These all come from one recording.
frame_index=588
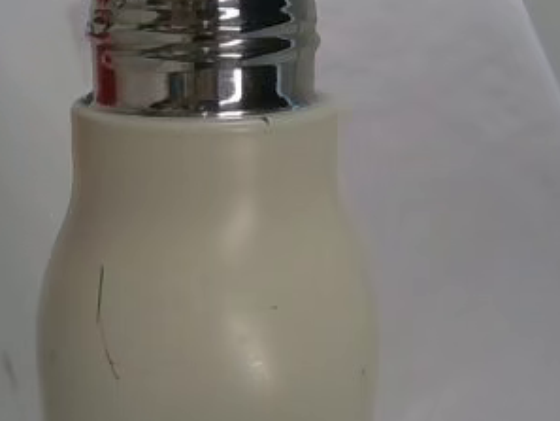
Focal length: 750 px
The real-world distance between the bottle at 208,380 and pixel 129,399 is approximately 0.014 m.
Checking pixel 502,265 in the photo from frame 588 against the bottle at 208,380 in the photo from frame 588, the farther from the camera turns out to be pixel 502,265 in the photo from frame 588.
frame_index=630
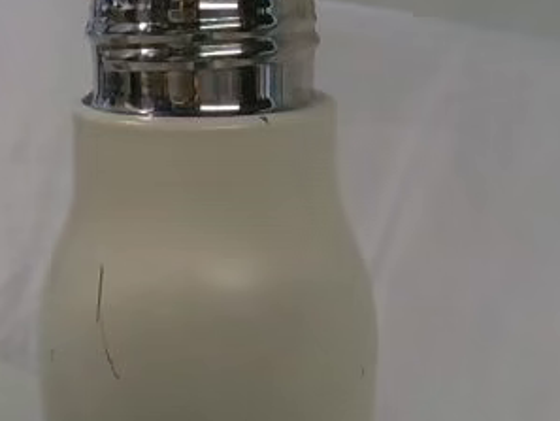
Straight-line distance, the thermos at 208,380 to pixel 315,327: 0.020 m.
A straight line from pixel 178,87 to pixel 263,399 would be 0.052 m long.
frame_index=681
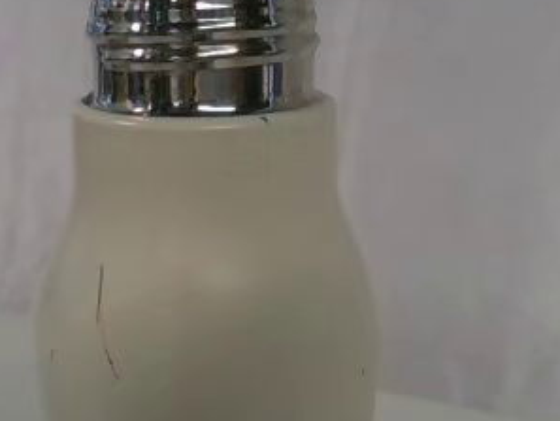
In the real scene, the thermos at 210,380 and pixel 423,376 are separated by 0.432 m, point to point.
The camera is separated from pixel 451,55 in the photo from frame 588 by 0.532 m.
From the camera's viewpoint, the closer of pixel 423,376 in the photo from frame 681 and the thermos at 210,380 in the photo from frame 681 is the thermos at 210,380 in the photo from frame 681.
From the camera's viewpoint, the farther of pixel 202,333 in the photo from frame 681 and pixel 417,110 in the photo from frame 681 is pixel 417,110 in the photo from frame 681.
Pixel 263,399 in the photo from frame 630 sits 0.122 m from the camera.
